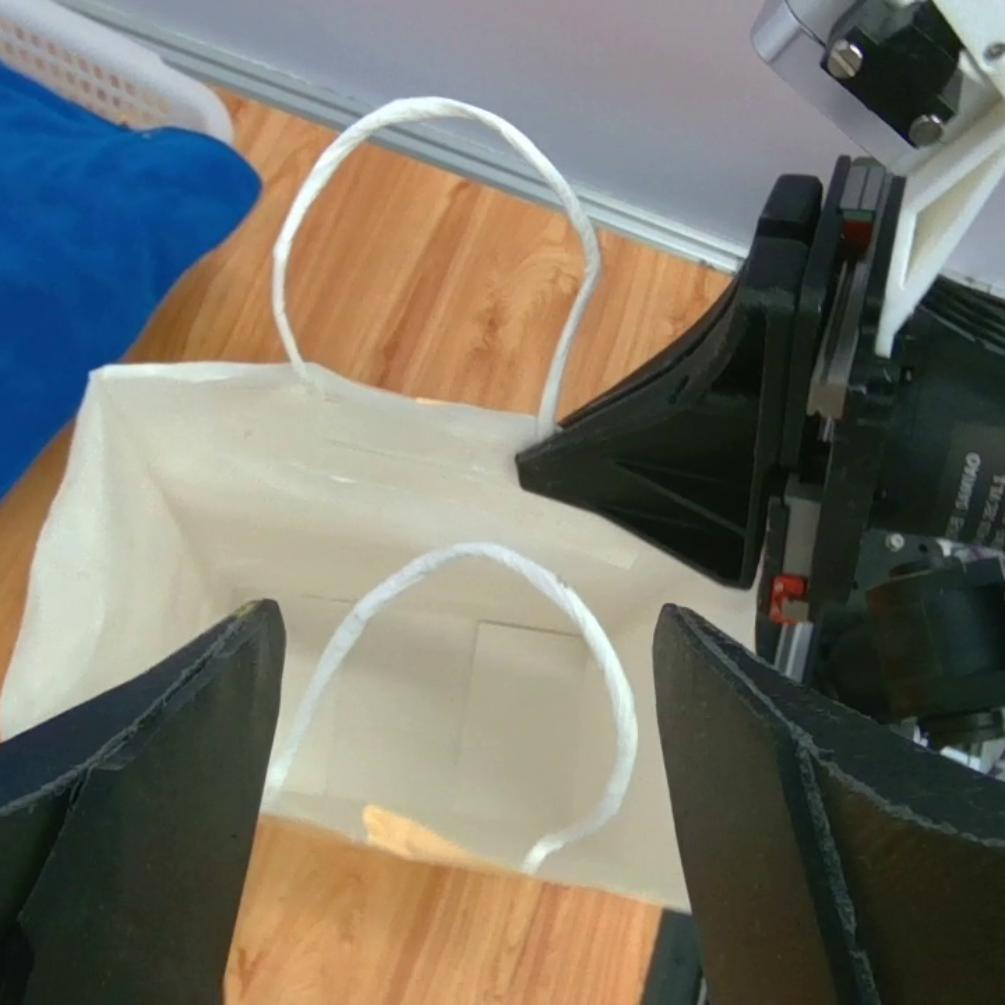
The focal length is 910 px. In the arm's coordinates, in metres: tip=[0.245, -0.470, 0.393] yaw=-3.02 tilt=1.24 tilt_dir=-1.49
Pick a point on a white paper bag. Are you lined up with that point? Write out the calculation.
White paper bag: pixel (264, 483)
Spot straight below the gripper: (397, 788)
Offset right in the image: about -0.054 m
Offset up in the image: about 0.082 m
Image right, in the arm's axes = (cos(yaw), sin(yaw)) = (cos(-3.02), sin(-3.02)) = (-0.993, -0.121)
Image up, in the arm's axes = (-sin(yaw), cos(yaw)) = (0.121, -0.993)
Move = offset right * image right + offset up * image up = -0.054 * (-0.993, -0.121) + 0.082 * (0.121, -0.993) = (0.064, -0.075) m
Target = tip + move = (0.245, -0.470) + (0.064, -0.075) = (0.309, -0.545) m
Distance to move = sqrt(0.064^2 + (-0.075)^2) = 0.099 m
Lined up (within 0.02 m)? 0.099 >= 0.02, so no
